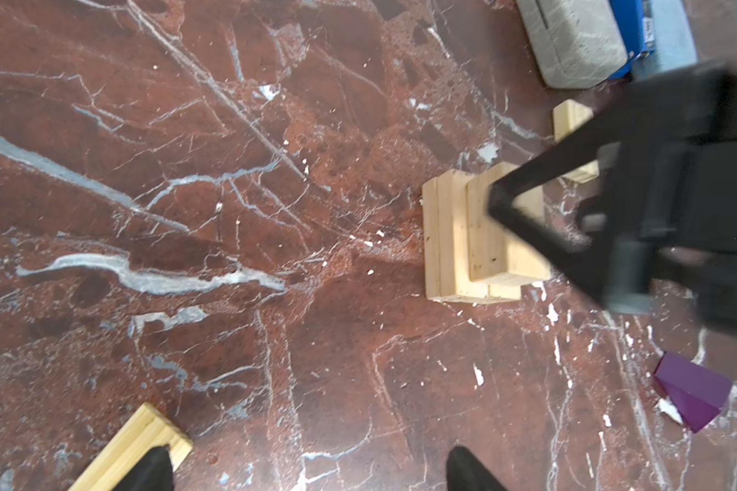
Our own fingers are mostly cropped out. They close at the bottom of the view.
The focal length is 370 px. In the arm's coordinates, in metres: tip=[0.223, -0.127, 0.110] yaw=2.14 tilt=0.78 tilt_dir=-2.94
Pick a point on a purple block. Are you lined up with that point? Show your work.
Purple block: at (695, 388)
Spot straight below the gripper: (241, 418)
Offset right in the picture ≈ 0.347 m
Offset up in the picture ≈ 0.007 m
Picture right, in the arm's axes = (cos(yaw), sin(yaw)) = (cos(2.14), sin(2.14)) = (-0.539, 0.842)
Picture up, in the arm's axes = (-sin(yaw), cos(yaw)) = (-0.842, -0.539)
Move = offset right × picture right + offset up × picture up = 0.347 × (-0.539, 0.842) + 0.007 × (-0.842, -0.539) = (-0.193, 0.288) m
Target = tip + move = (0.223, -0.127) + (-0.193, 0.288) = (0.030, 0.161) m
Distance to move = √((-0.193)² + 0.288²) = 0.347 m
Lined up (within 0.02 m)? 0.347 ≥ 0.02, so no
